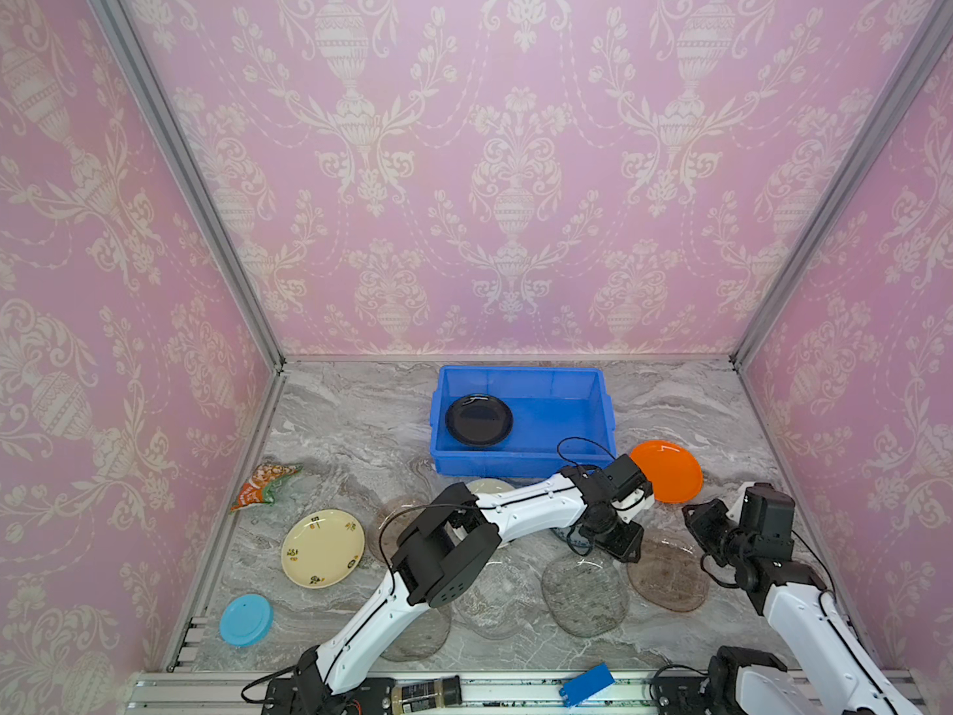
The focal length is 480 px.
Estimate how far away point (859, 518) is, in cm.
89.9
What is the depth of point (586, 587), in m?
0.874
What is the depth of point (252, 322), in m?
1.143
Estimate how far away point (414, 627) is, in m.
0.831
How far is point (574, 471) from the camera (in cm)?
72.3
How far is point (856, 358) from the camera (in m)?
0.899
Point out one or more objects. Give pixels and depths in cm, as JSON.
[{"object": "blue card on rail", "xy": [577, 689], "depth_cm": 75.0}, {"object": "green red snack packet", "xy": [265, 482], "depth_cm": 98.0}, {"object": "black cylinder on rail", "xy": [446, 691], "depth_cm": 73.7}]
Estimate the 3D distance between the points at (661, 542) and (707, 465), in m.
0.223
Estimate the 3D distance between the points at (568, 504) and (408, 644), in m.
0.389
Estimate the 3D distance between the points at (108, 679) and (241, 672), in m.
0.181
